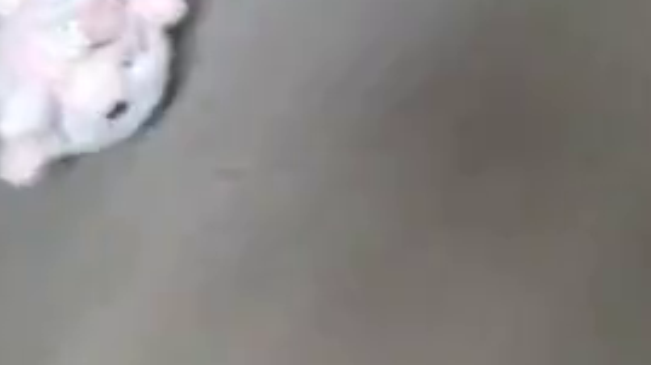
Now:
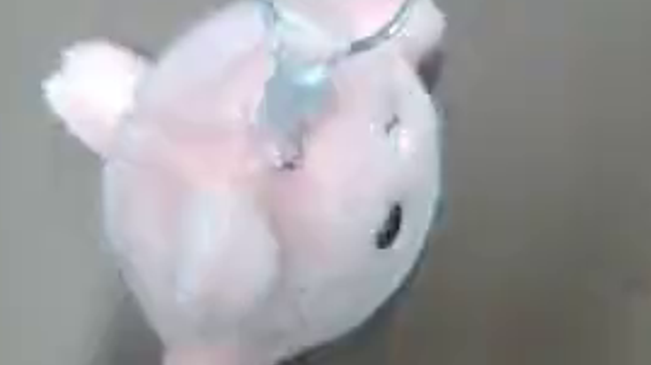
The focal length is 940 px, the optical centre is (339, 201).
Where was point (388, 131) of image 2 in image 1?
[128, 65]
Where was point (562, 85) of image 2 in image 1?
[267, 44]
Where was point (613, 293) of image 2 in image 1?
[266, 165]
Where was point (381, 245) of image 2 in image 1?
[113, 117]
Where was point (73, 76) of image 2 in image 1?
out of view
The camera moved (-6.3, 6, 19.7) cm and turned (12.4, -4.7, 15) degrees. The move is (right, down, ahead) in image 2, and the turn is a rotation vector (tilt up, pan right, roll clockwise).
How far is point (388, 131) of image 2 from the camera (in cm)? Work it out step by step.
In image 1: (128, 65)
Lens distortion: small
Without the rotation = (128, 65) rotated by (-12.4, 4.7, -15) degrees = (206, 316)
Parallax in y = 316 - 131 = 185 px
Pixels from centre = 316 - 201 = 115 px
Depth = (focal length * move down - pixels from centre * move ahead) / parallax = (940 * 6 - 115 * 19.7) / 185 = (5640 - 2265.5) / 185 = 3374.5 / 185 = 18.2 cm
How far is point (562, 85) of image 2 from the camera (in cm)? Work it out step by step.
In image 1: (267, 44)
Lens distortion: small
Without the rotation = (267, 44) rotated by (-12.4, 4.7, -15) degrees = (333, 261)
Parallax in x = 333 - 562 = -229 px
Pixels from centre = 333 - 339 = -6 px
Depth = (focal length * move right - pixels from centre * move ahead) / parallax = (940 * (-6.3) - (-6) * 19.7) / (-229) = (-5922 - (-118.2)) / (-229) = -5803.8 / (-229) = 25.3 cm
